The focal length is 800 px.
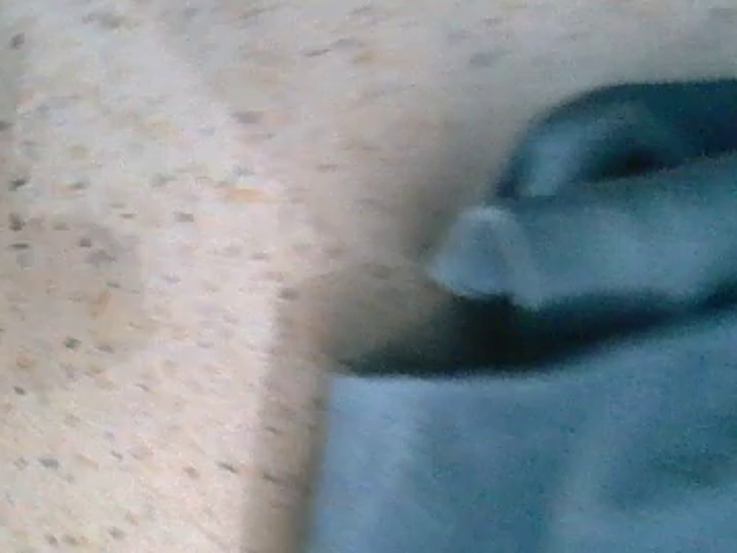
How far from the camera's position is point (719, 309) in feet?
0.535

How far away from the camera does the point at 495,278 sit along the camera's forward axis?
6.35 inches

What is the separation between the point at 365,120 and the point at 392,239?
0.026m

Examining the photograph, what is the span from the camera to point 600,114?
18.1 centimetres

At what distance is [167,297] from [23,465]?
1.63 inches

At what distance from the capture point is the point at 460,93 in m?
0.173

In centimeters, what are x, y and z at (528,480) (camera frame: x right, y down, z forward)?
(3.1, 4.0, 15.9)

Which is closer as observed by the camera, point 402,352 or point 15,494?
point 15,494

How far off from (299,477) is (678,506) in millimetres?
79

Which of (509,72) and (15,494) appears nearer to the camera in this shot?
(15,494)

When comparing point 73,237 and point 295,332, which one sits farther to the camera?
point 295,332

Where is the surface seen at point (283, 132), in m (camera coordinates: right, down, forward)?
(-0.017, -0.028, 0.155)

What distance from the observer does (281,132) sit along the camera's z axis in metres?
0.155

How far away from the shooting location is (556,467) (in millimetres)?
160

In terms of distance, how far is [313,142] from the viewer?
0.159 m

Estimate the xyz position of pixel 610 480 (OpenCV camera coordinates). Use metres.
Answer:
(0.048, 0.041, 0.164)

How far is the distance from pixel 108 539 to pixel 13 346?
0.045 metres

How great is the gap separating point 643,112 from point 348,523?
109 mm

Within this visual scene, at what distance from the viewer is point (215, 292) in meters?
0.155

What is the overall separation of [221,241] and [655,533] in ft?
0.354

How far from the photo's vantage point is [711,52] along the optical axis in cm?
20.6
